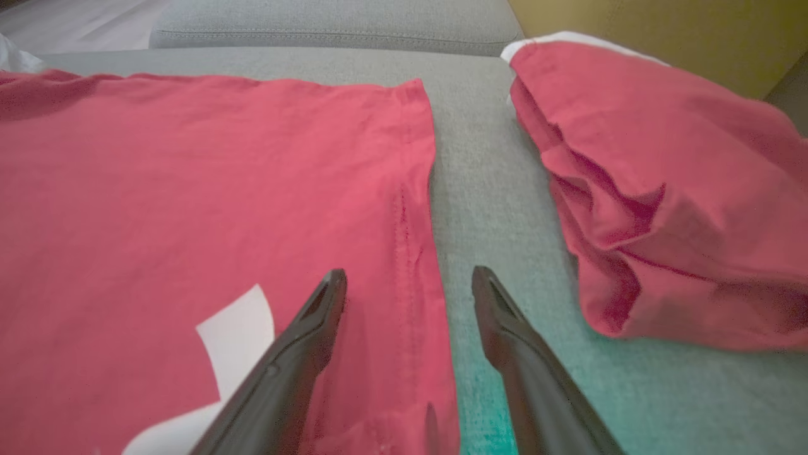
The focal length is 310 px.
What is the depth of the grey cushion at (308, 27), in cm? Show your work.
Real size ≈ 50.5 cm
Edges: (153, 27), (519, 27)
Size in pixels = 519 - 153 = 366 px
Depth = focal length * real size / size in pixels = 310 * 50.5 / 366 = 42.8 cm
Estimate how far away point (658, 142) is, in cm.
11.5
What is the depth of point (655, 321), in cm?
9.8
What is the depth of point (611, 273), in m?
0.106
